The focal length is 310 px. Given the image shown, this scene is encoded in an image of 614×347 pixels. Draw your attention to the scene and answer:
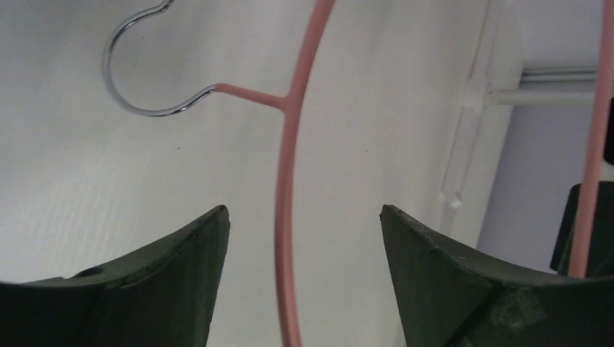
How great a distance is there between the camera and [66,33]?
13.5 cm

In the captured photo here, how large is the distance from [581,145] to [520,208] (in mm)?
192

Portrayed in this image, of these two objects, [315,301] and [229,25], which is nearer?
[229,25]

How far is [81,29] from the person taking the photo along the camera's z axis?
5.45 inches

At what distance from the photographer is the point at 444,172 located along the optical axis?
49.9 cm

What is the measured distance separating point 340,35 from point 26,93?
0.216 meters

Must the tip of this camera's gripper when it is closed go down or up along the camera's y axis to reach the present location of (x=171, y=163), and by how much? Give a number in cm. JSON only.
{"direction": "up", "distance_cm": 2.5}

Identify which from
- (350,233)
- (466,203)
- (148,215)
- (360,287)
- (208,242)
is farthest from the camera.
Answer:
(466,203)

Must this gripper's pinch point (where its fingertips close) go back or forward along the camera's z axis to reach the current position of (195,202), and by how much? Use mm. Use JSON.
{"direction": "forward", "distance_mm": 45}

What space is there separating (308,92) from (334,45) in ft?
0.161

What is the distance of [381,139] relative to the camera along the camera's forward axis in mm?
343

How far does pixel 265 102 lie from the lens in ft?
0.722

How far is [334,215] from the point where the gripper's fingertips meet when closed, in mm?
158

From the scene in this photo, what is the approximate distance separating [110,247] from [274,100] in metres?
0.137

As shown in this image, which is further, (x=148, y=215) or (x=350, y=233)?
(x=350, y=233)

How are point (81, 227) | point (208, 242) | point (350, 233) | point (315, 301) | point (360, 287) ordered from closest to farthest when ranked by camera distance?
point (208, 242) < point (81, 227) < point (315, 301) < point (350, 233) < point (360, 287)

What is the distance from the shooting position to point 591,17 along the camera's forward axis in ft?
1.942

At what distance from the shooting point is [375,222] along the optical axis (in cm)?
36.4

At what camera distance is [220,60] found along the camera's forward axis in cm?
18.9

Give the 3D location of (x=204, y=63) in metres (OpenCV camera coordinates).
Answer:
(-0.061, -0.066, 0.182)

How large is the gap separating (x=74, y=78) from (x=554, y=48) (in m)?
0.898

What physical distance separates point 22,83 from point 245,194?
13.0 cm

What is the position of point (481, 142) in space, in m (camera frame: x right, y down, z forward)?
(0.347, -0.065, 0.622)

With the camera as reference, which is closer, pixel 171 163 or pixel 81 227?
pixel 81 227

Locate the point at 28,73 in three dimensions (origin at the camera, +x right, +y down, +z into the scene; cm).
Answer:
(-11.7, -4.2, 12.9)

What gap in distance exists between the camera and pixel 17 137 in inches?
5.10

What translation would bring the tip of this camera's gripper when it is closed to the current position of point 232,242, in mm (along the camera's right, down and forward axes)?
(-52, 30, 71)
